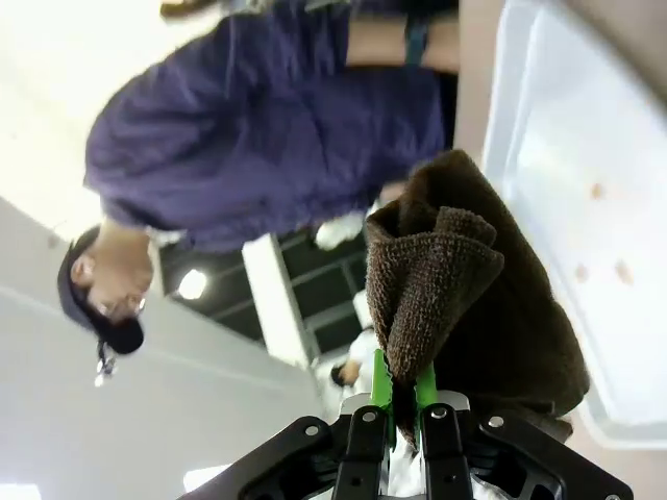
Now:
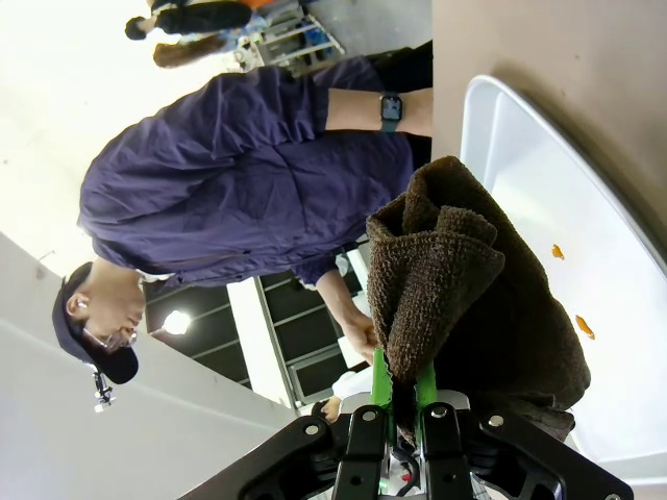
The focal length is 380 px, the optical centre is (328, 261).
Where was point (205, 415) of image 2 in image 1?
[222, 375]
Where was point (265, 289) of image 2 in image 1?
[281, 246]
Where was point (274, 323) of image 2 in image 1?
[291, 279]
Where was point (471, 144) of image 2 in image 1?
[505, 76]
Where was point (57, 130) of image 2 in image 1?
[64, 99]
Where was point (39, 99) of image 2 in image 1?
[43, 70]
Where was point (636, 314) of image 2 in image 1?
out of view
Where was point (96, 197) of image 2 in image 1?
[102, 151]
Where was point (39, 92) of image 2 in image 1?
[43, 62]
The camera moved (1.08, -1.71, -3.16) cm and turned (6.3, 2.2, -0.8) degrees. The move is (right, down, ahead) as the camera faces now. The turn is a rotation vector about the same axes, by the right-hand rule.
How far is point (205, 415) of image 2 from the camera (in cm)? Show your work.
Match in image 1: (222, 375)
Lens distortion: too large to triangulate
Estimated depth ≈ 324.9 cm
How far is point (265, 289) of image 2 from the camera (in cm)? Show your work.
Match in image 1: (281, 246)
Lens distortion: small
With the camera's turn undone = (281, 246) rotated by (-6.3, -2.2, 0.8) degrees = (266, 287)
Parallax in y = 287 − 289 = -2 px, too small to triangulate
Estimated depth ≈ 693.7 cm
